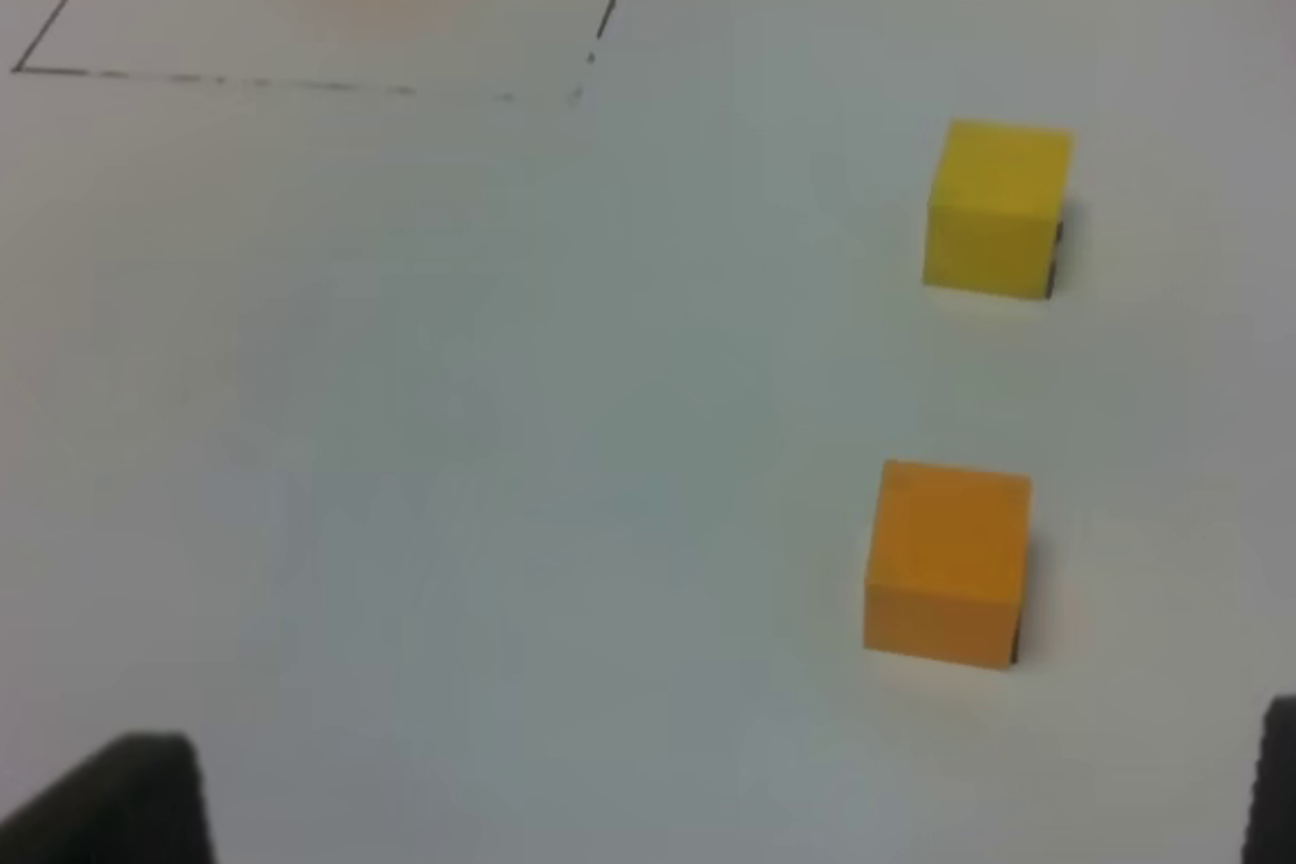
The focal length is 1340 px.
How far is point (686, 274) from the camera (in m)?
0.464
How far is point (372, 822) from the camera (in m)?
0.350
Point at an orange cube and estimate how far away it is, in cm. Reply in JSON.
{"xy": [952, 562], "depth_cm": 34.4}
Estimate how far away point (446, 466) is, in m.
0.420
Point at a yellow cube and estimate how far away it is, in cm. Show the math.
Pixel: (1001, 204)
Edge pixels: (984, 291), (1006, 123)
Apparent span = sqrt((1006 - 984)^2 + (291 - 123)^2) = 169 px
Actual span: about 5.4 cm
Depth = focal length * actual span / apparent span = 1340 * 5.4 / 169 = 42.8 cm
